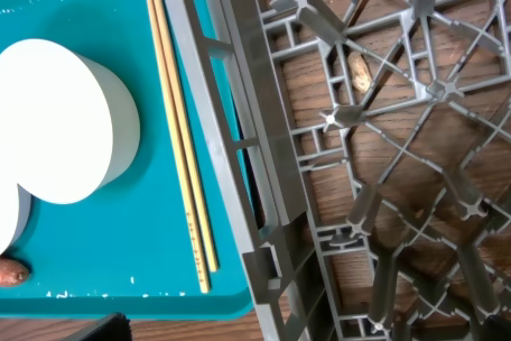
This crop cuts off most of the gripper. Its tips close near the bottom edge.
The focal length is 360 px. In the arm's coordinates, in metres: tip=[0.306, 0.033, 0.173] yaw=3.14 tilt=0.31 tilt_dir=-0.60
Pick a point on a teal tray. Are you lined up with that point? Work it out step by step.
Teal tray: at (103, 246)
Where the gripper would land: (363, 199)
Gap right in the picture ≈ -0.248 m
Gap up in the picture ≈ -0.073 m
Picture right, in the arm's axes = (cos(yaw), sin(yaw)) = (cos(3.14), sin(3.14)) = (-1.000, 0.002)
Picture up, in the arm's axes = (-sin(yaw), cos(yaw)) = (-0.002, -1.000)
Move = gap right × picture right + gap up × picture up = -0.248 × (-1.000, 0.002) + (-0.073) × (-0.002, -1.000) = (0.248, 0.073) m
Target = tip + move = (0.306, 0.033) + (0.248, 0.073) = (0.554, 0.106) m
Distance to move = √(0.248² + 0.073²) = 0.259 m
Lined up (within 0.02 m)? 0.259 ≥ 0.02, so no
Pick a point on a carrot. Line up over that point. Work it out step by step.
Carrot: at (5, 273)
Where the gripper would land: (363, 199)
Gap right in the picture ≈ -0.353 m
Gap up in the picture ≈ -0.106 m
Picture right, in the arm's axes = (cos(yaw), sin(yaw)) = (cos(3.14), sin(3.14)) = (-1.000, 0.002)
Picture up, in the arm's axes = (-sin(yaw), cos(yaw)) = (-0.002, -1.000)
Move = gap right × picture right + gap up × picture up = -0.353 × (-1.000, 0.002) + (-0.106) × (-0.002, -1.000) = (0.353, 0.105) m
Target = tip + move = (0.306, 0.033) + (0.353, 0.105) = (0.659, 0.138) m
Distance to move = √(0.353² + 0.105²) = 0.368 m
Lined up already (within 0.02 m)? 0.368 ≥ 0.02, so no
